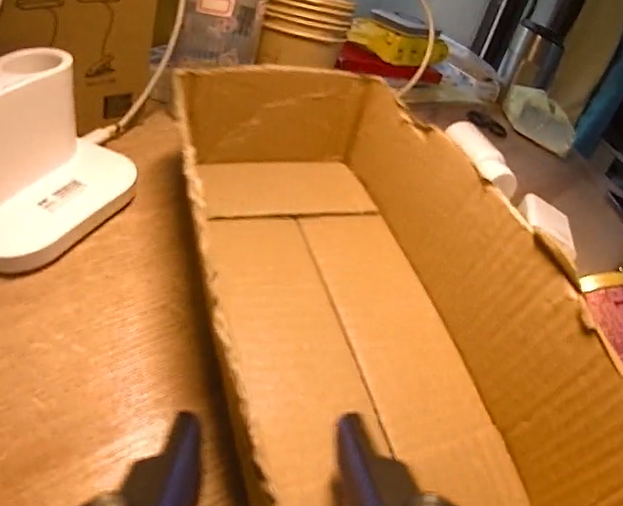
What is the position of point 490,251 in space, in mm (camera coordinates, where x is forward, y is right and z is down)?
(173, 78, -3)

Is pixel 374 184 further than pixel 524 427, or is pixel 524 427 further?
pixel 374 184

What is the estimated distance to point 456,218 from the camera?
191 millimetres

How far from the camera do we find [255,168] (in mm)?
250

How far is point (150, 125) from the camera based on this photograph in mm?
282

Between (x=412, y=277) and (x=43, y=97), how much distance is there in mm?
209

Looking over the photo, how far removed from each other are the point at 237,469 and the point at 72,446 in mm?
58

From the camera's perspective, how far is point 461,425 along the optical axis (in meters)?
0.16

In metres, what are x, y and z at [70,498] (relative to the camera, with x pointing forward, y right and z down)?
(0.100, -0.076, 0.076)

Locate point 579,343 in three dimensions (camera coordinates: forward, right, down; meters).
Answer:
(0.131, 0.101, 0.029)

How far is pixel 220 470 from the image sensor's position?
12.5 centimetres

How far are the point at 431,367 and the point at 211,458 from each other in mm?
103

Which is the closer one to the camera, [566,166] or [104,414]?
[104,414]

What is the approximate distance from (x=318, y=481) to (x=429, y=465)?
0.149 feet

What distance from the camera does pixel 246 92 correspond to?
223 millimetres

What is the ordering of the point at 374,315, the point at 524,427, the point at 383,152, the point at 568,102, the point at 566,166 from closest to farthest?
1. the point at 524,427
2. the point at 374,315
3. the point at 383,152
4. the point at 566,166
5. the point at 568,102

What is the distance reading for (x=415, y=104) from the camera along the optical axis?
18.85 inches

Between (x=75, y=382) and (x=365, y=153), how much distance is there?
20.3cm

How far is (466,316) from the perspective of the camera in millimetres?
184

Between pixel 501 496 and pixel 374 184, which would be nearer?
pixel 501 496

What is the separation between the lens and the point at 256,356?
0.16 meters

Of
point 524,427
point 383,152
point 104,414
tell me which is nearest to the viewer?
point 104,414

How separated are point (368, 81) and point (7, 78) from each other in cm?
19.7
